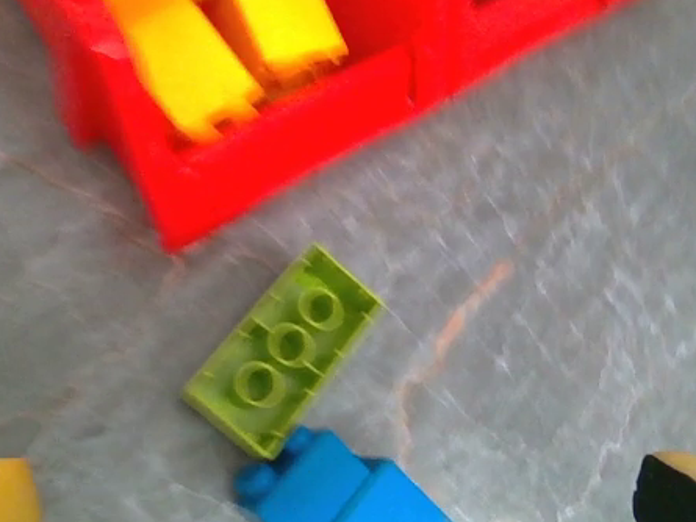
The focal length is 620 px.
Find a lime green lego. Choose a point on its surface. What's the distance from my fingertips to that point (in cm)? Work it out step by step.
Where the fingertips would meet: at (333, 486), depth ~ 9.4 cm
Lime green lego: at (258, 383), depth ~ 19.4 cm
Forward = object depth - fingertip depth = 19.4 - 9.4 = 10.0 cm
Right of the fingertips ~ -2.2 cm
Down from the fingertips ~ 0.4 cm
Straight-line distance = sqrt(forward**2 + right**2 + down**2) = sqrt(10.0**2 + (-2.2)**2 + 0.4**2) = 10.2 cm
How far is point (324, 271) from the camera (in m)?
0.208
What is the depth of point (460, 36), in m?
0.216
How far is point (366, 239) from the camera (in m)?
0.238
